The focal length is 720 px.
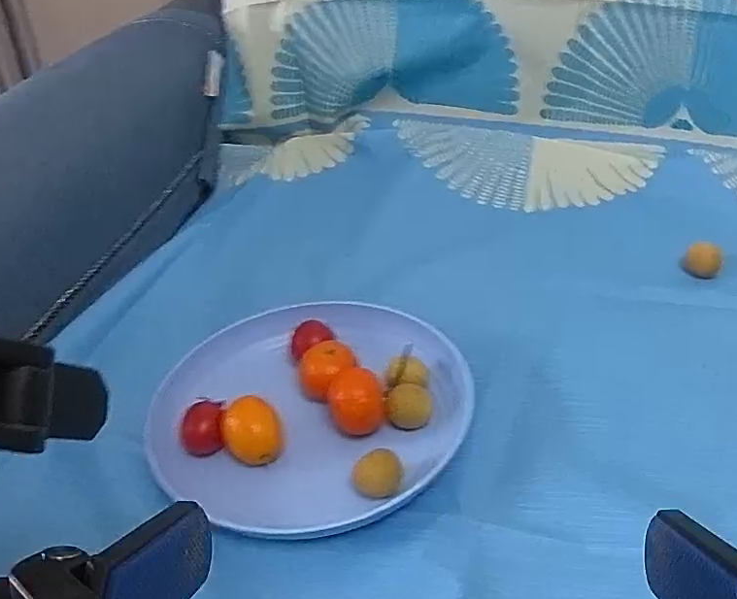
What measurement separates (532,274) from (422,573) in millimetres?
266

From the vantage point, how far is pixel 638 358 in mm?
443

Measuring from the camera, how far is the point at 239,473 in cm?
40.6

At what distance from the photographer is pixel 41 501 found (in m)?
0.396

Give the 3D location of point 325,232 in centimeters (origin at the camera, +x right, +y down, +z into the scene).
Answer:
(-3.6, -5.6, 60.8)

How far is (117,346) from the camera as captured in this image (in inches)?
19.96

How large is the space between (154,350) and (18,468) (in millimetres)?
130

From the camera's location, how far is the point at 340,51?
705mm

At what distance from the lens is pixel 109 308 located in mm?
529

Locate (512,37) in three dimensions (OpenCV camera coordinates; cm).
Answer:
(13.5, -25.5, 66.2)

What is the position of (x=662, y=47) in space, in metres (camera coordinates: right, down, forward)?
(0.276, -0.246, 0.626)

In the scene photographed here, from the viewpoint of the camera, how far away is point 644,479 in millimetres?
365

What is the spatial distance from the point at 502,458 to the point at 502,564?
0.233ft

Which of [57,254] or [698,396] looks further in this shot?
[57,254]

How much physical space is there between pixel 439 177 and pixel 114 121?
296 mm

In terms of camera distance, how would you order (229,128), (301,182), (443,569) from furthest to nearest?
(229,128) → (301,182) → (443,569)

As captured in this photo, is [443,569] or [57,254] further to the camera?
[57,254]

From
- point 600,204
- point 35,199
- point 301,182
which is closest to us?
point 35,199

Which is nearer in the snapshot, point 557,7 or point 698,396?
point 698,396

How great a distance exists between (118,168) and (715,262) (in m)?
0.487

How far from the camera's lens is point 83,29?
1032 millimetres

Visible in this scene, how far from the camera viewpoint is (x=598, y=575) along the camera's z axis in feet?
1.056

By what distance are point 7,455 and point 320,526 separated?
22.5 centimetres
